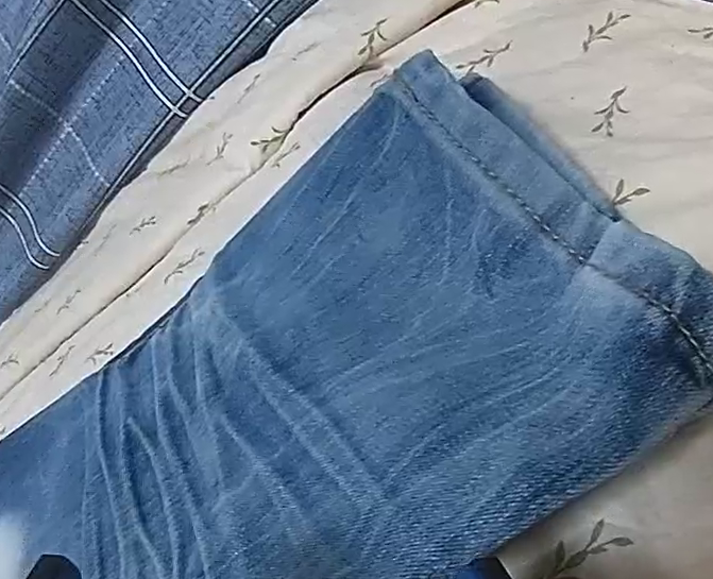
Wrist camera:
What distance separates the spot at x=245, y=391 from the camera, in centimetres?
20.3 cm.
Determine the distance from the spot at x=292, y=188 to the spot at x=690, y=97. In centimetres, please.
14.7 cm.
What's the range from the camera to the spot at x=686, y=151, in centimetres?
18.3 cm.
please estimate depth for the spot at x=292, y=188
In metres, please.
0.237 m.
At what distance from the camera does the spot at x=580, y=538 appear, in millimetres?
139 mm.
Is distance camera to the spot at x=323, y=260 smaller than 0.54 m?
Yes.
